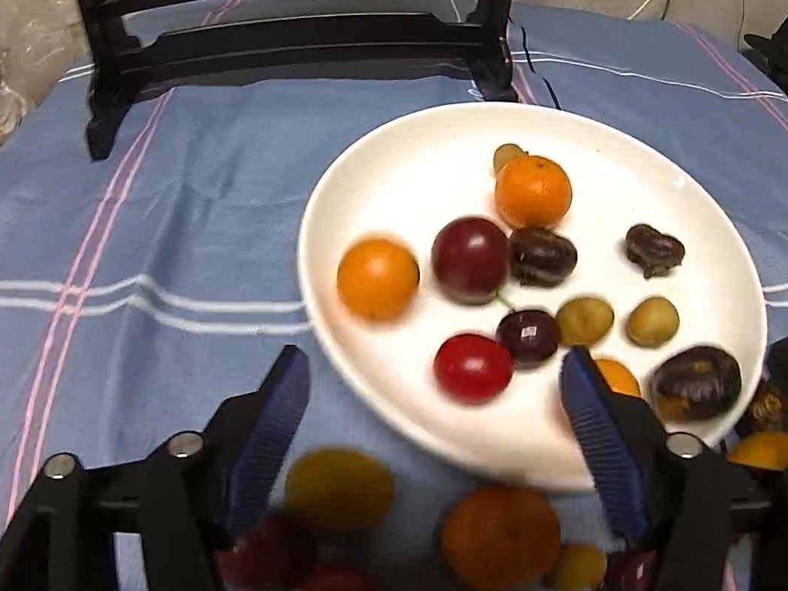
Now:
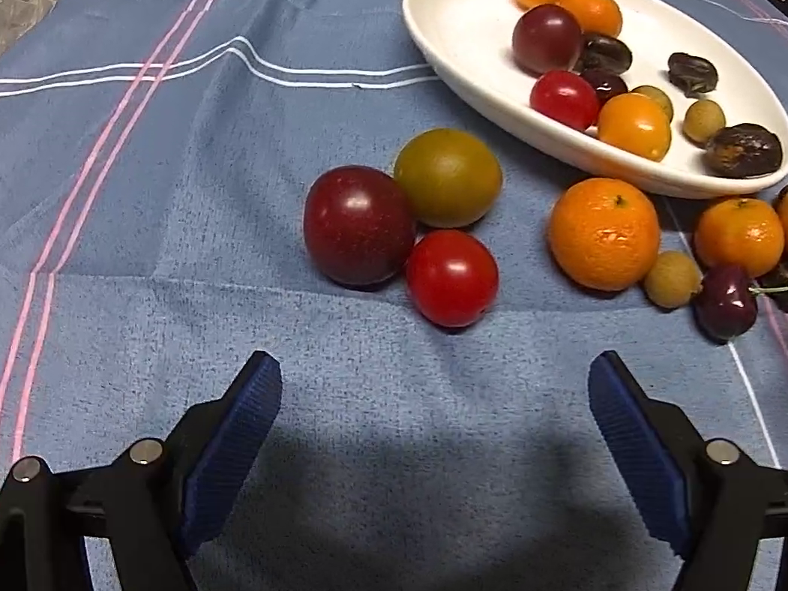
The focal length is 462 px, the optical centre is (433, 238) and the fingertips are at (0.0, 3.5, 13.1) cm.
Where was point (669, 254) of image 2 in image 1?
[576, 548]
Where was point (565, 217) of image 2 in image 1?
[458, 538]
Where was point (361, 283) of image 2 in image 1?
out of view
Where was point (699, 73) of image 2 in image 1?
[659, 257]
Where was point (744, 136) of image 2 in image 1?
[690, 385]
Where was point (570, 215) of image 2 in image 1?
[463, 537]
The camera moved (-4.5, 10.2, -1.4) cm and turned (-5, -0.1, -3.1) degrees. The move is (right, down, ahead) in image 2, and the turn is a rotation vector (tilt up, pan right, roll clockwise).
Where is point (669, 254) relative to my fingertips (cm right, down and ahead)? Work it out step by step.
Match in image 1: (576, 548)
Lens distortion: too large to triangulate
Depth ≈ 16.2 cm
Right of the camera ≈ 9.1 cm
Down from the camera ≈ 0.6 cm
Offset = (right, down, depth) - fingertips = (9.1, 0.6, 16.2) - (0.0, 3.5, 13.1) = (9.1, -2.9, 3.1) cm
Would the fingertips close on that exact spot? no
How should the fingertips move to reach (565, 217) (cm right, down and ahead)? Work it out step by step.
Match in image 1: (458, 538)
Lens distortion: too large to triangulate
Depth ≈ 15.9 cm
Right of the camera ≈ 4.7 cm
Down from the camera ≈ -0.7 cm
Offset = (right, down, depth) - fingertips = (4.7, -0.7, 15.9) - (0.0, 3.5, 13.1) = (4.7, -4.2, 2.8) cm
Would the fingertips close on that exact spot? no
